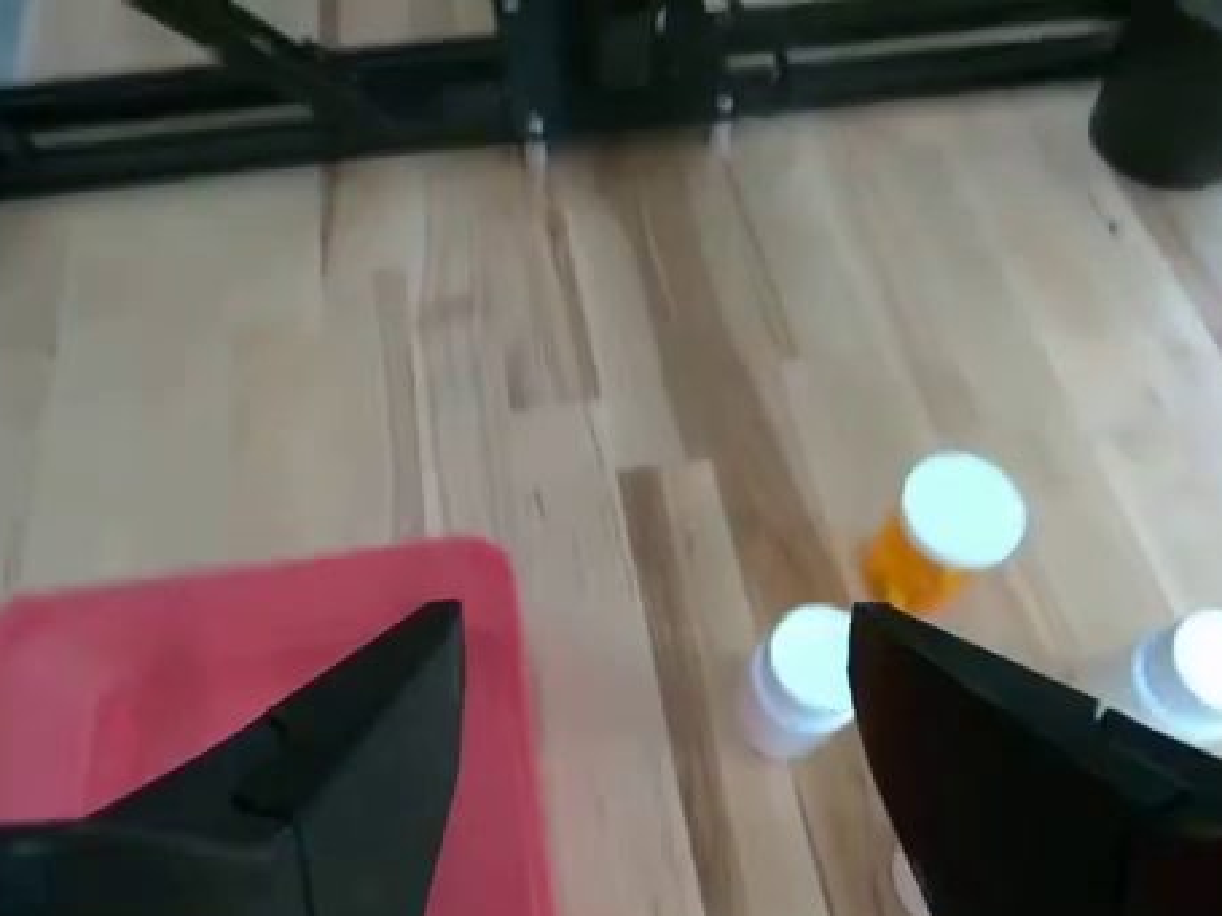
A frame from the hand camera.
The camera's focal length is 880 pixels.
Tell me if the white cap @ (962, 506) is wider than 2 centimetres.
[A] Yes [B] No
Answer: [A]
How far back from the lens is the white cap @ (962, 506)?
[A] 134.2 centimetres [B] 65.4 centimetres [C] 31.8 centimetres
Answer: [C]
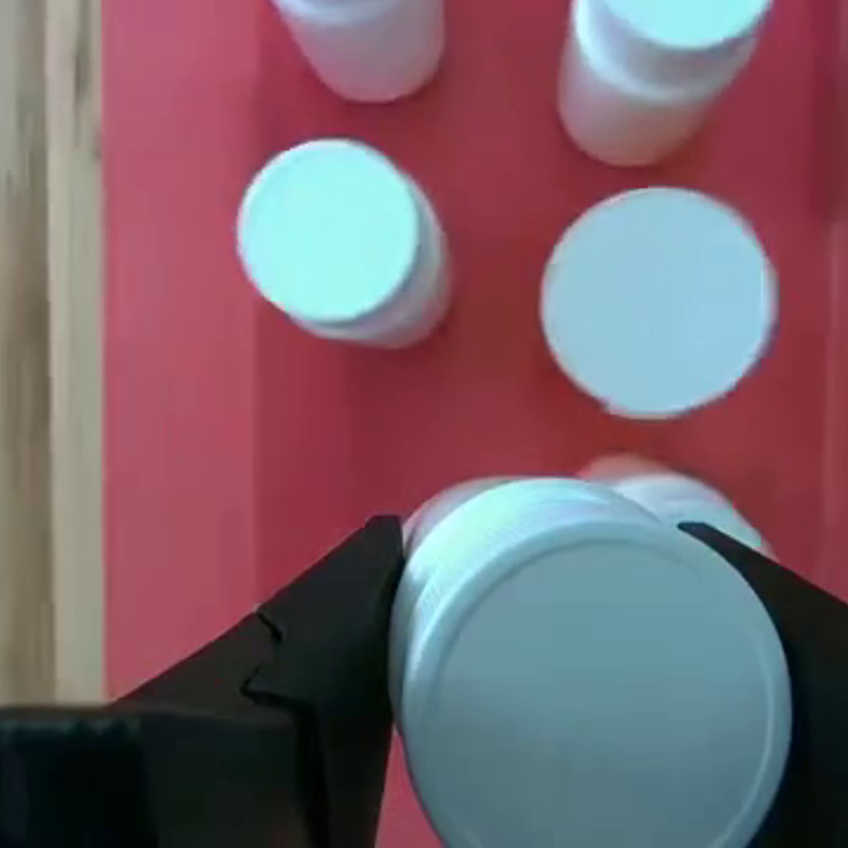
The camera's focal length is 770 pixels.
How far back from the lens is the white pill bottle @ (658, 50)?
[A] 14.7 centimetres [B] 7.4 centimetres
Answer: [A]
